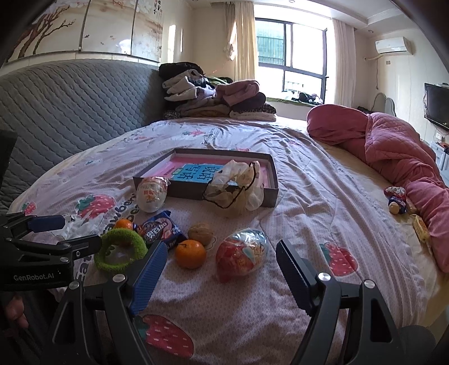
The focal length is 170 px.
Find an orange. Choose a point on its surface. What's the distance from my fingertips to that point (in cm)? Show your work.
Where the fingertips would meet: pixel (224, 244), depth: about 12.9 cm
Orange: pixel (190, 252), depth: about 19.2 cm
Forward = object depth - fingertip depth = 19.2 - 12.9 = 6.3 cm
Right of the fingertips: about -3.8 cm
Down from the fingertips: about 2.9 cm
Distance = sqrt(forward^2 + right^2 + down^2) = sqrt(6.3^2 + (-3.8)^2 + 2.9^2) = 7.9 cm
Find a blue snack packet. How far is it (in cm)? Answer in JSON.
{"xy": [159, 227], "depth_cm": 22.8}
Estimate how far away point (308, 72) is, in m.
2.522
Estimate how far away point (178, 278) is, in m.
0.182
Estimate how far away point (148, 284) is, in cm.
7.8
